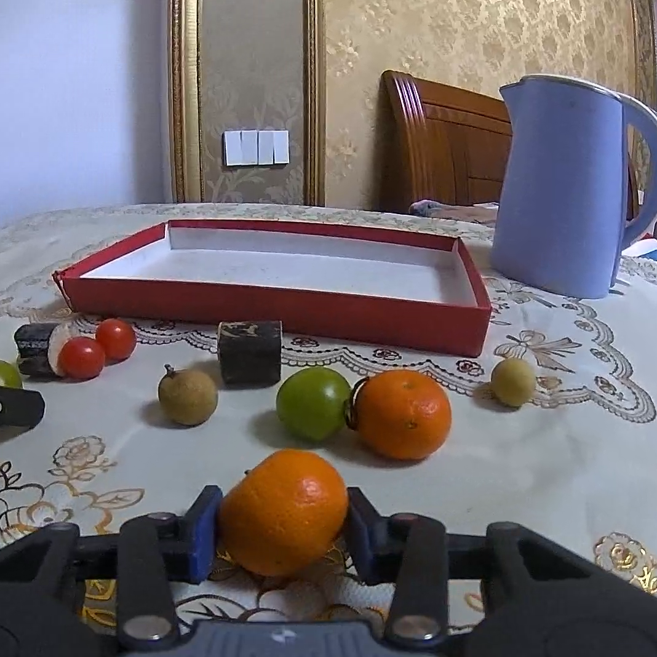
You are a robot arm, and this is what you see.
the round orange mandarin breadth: 39 mm
